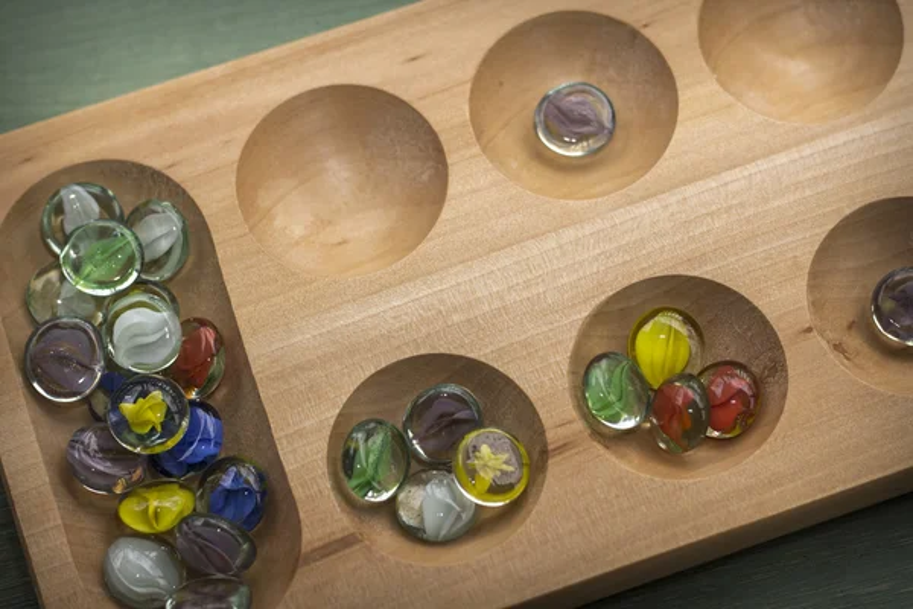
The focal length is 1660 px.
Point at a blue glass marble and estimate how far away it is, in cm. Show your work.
Location: (194, 445)
Endpoints: (168, 477), (216, 411)
Size in pixels = √((216 - 168)² + (477 - 411)²) = 82 px
Physical size ≈ 1.7 cm
Depth = focal length × physical size / size in pixels = 1660 × 1.7 / 82 = 34.4 cm
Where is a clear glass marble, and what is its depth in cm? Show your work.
Location: (575, 119)
Endpoints: (534, 121), (613, 119)
Size in pixels = √((613 - 534)² + (121 - 119)²) = 79 px
Physical size ≈ 1.8 cm
Depth = focal length × physical size / size in pixels = 1660 × 1.8 / 79 = 37.8 cm
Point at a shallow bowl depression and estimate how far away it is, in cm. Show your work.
Location: (393, 408)
Endpoints: (410, 561), (464, 358)
Size in pixels = √((464 - 410)² + (561 - 358)²) = 210 px
Physical size ≈ 4.5 cm
Depth = focal length × physical size / size in pixels = 1660 × 4.5 / 210 = 35.6 cm
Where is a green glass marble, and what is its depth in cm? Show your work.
Location: (102, 258)
Endpoints: (61, 267), (142, 248)
Size in pixels = √((142 - 61)² + (267 - 248)²) = 83 px
Physical size ≈ 1.8 cm
Depth = focal length × physical size / size in pixels = 1660 × 1.8 / 83 = 36.0 cm
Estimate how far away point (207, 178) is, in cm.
36.2
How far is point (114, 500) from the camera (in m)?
0.357
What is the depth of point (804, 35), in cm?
38.4
